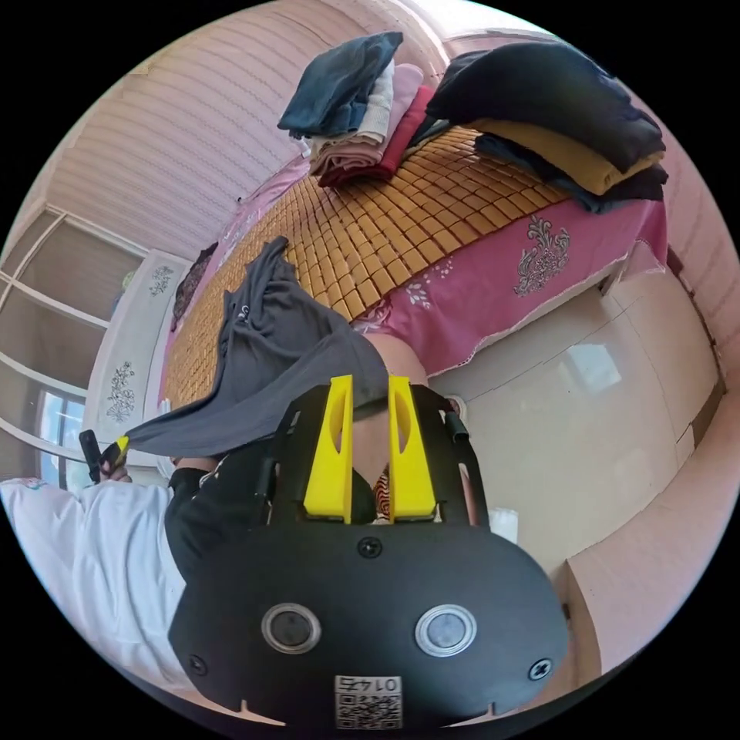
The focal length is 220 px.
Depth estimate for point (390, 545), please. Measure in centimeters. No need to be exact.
4 cm
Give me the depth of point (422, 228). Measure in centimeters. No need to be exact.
22 cm
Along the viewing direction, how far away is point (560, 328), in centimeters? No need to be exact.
46 cm
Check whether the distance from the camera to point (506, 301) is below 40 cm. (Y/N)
Y
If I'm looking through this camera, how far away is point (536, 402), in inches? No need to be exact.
18 in
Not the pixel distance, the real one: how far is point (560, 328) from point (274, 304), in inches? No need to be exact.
28 in
